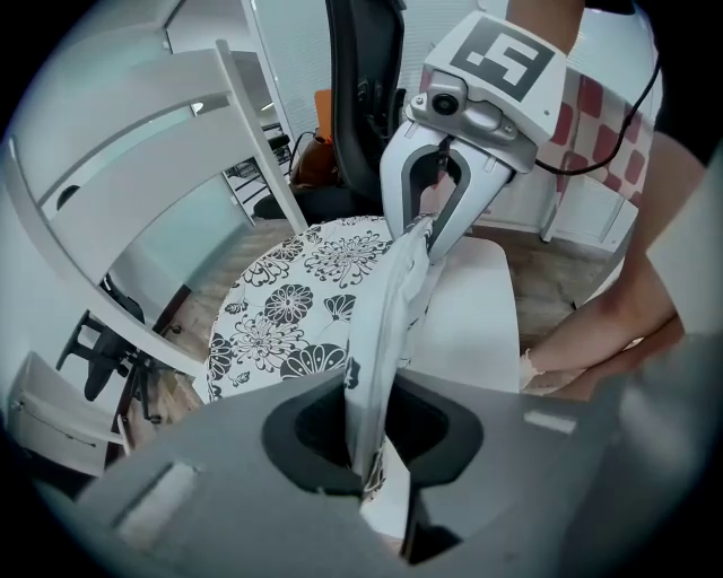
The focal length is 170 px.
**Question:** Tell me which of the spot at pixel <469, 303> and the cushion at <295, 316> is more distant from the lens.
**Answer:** The cushion at <295, 316>

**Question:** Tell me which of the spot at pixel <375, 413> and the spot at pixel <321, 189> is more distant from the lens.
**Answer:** The spot at pixel <321, 189>

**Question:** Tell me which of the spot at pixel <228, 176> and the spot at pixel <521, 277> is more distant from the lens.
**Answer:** The spot at pixel <228, 176>

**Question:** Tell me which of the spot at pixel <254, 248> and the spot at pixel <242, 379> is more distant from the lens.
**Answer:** The spot at pixel <254, 248>

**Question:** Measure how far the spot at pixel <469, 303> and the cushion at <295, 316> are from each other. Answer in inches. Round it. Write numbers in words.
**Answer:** Nine inches

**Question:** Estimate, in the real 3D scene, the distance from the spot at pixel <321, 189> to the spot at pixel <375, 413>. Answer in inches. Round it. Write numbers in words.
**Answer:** Twenty-three inches

